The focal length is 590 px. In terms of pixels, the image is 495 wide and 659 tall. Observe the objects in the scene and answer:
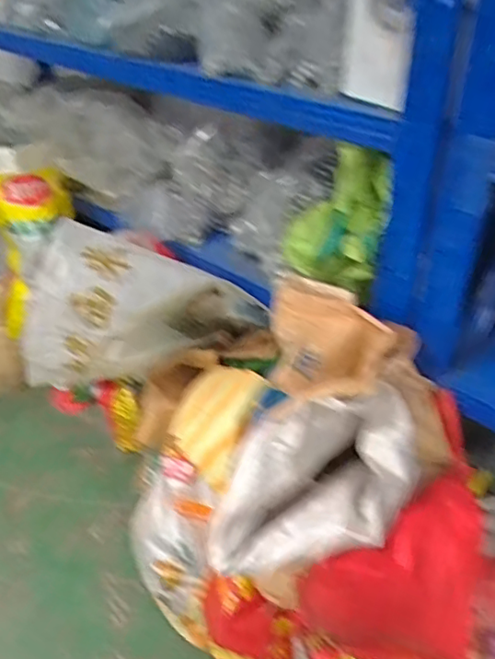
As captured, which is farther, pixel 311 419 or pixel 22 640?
pixel 22 640

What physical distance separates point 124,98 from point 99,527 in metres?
1.355

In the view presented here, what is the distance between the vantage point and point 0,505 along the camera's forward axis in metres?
1.670

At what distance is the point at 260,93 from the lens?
1.285 m

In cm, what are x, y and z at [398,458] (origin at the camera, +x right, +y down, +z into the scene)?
(20.9, 17.8, 82.4)

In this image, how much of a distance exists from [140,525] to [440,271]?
0.851 metres

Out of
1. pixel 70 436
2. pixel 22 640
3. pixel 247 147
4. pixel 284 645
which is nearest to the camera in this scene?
pixel 284 645

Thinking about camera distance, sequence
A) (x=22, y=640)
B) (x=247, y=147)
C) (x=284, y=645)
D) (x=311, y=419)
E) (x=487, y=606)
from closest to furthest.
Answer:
(x=311, y=419), (x=487, y=606), (x=284, y=645), (x=22, y=640), (x=247, y=147)

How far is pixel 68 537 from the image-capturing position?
157.9cm

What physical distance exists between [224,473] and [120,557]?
0.507 meters

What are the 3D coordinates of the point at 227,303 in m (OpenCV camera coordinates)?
(-0.046, -0.061, 1.380)

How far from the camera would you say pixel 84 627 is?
132.9cm

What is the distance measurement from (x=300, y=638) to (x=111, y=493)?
82.6cm

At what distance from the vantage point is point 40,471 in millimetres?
1759

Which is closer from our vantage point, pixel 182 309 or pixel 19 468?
pixel 182 309

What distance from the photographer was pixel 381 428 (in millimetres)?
823

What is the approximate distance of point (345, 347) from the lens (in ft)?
3.747

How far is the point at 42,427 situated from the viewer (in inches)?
75.43

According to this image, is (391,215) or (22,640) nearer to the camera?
(391,215)

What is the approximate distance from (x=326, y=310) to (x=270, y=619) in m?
0.590

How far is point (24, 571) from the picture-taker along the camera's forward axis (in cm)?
151.1

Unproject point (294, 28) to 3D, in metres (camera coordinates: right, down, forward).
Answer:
(0.109, -0.693, 1.358)

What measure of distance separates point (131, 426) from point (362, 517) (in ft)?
3.595
